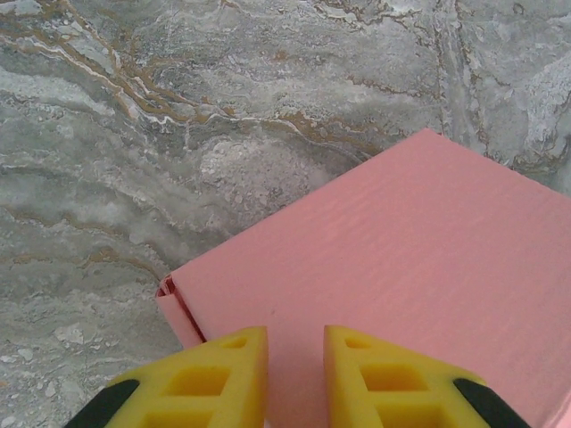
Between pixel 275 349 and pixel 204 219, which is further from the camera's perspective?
pixel 204 219

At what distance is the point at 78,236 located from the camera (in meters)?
0.148

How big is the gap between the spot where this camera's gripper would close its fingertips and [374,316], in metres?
0.029

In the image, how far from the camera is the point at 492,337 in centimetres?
10.6

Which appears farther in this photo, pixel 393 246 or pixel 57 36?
pixel 57 36

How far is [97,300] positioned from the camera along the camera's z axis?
0.148 metres

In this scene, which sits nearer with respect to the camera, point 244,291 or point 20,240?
point 244,291

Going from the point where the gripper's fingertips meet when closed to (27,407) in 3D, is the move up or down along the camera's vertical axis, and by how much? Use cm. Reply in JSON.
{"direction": "down", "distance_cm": 3.9}

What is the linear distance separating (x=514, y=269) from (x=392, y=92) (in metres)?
0.147

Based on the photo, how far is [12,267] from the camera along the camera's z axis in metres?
0.138

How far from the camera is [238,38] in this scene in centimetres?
19.1

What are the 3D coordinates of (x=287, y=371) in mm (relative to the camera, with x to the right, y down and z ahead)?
(-1, 44, 98)

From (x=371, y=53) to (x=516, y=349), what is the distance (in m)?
0.190

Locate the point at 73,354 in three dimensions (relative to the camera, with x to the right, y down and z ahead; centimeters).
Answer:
(-8.8, 5.7, 14.1)

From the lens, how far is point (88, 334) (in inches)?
5.69

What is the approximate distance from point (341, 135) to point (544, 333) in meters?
0.139

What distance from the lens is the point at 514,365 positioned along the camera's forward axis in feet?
0.332

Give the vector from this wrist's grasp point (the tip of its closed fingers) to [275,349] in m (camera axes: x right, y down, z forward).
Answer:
(-0.006, 0.004, 0.008)

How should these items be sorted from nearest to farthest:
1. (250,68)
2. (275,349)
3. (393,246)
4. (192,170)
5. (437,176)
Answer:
(275,349), (393,246), (437,176), (192,170), (250,68)

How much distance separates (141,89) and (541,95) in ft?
1.019

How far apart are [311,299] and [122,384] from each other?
0.062m

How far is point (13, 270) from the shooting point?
13.8 centimetres

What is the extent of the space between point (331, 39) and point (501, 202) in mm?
142

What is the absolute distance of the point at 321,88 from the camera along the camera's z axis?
0.679 ft

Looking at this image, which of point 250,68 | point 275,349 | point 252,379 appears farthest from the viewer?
point 250,68

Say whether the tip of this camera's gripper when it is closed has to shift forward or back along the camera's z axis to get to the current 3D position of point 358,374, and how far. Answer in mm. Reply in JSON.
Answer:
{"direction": "back", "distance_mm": 28}

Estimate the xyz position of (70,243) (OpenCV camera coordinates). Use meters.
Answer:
(-0.093, 0.012, 0.147)
